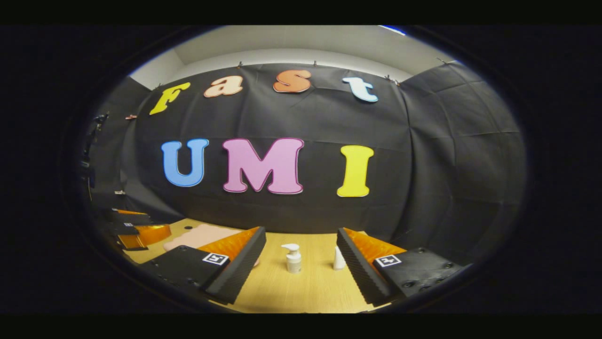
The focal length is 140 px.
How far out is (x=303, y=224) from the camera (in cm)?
65.2

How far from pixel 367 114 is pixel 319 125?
0.269 meters

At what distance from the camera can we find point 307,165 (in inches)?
23.18

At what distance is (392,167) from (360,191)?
0.234 meters

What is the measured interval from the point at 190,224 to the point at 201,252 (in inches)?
31.52

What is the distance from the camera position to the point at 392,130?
0.582m

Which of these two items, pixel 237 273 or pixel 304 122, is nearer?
pixel 237 273

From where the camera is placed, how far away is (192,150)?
54.1 centimetres

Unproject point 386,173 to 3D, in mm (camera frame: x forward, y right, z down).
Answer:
(615, 428, -44)

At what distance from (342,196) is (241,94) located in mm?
744

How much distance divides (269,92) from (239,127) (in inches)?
9.50

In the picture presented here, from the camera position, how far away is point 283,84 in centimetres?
52.9

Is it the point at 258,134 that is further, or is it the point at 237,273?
the point at 258,134

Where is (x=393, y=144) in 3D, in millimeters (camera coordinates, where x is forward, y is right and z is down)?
(594, 481, -215)

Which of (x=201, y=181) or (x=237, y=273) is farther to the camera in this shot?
(x=201, y=181)

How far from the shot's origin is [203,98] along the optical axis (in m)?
0.503

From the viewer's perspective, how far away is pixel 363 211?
2.134 feet

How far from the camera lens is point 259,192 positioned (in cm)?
60.3

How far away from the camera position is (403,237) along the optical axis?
2.014 ft

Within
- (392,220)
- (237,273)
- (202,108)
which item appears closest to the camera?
(237,273)

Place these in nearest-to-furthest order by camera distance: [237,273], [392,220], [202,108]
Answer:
[237,273], [202,108], [392,220]

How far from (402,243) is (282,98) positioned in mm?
1123

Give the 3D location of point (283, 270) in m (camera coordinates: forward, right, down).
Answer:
(0.405, -0.064, 0.360)
